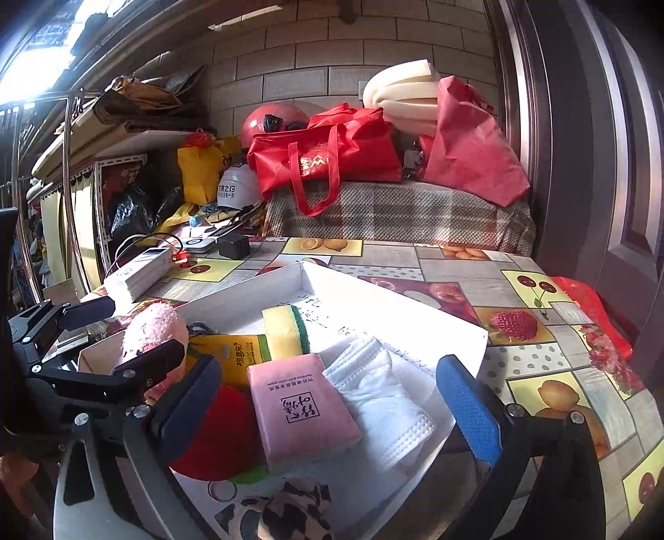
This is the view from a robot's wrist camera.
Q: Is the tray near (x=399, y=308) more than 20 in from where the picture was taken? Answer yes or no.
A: No.
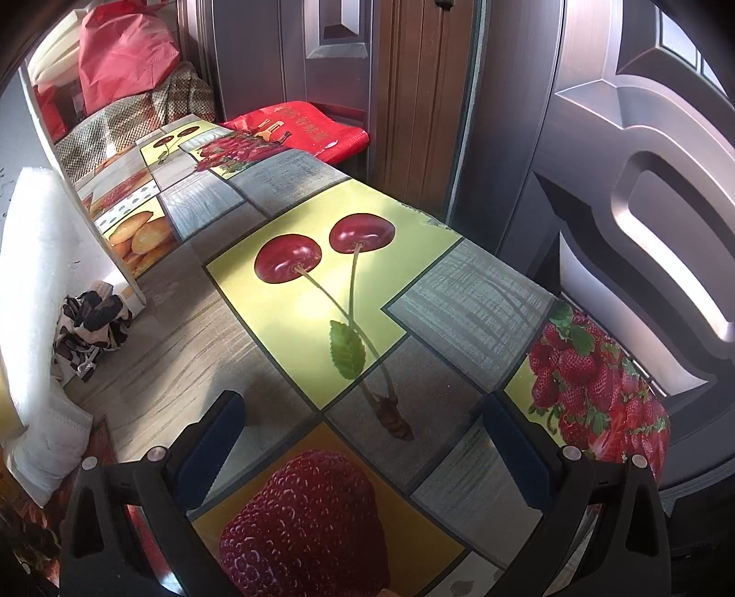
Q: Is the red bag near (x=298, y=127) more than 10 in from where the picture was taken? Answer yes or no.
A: Yes.
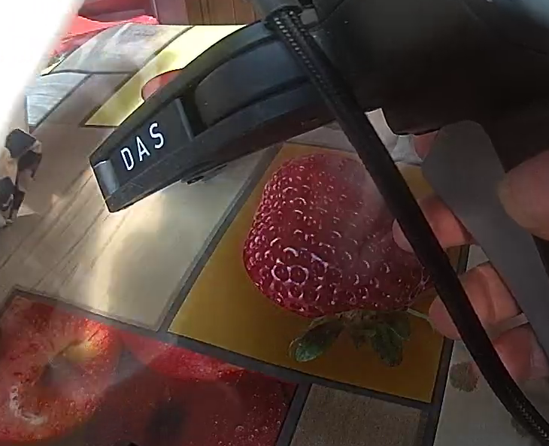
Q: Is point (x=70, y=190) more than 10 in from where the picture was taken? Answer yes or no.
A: No.
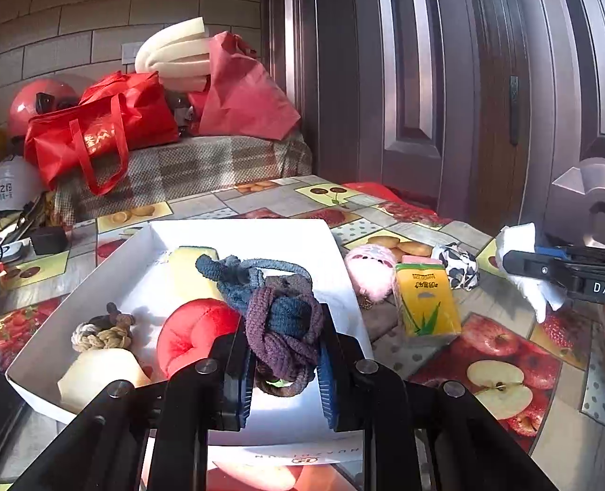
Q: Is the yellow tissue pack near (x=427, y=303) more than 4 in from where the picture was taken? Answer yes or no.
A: Yes.
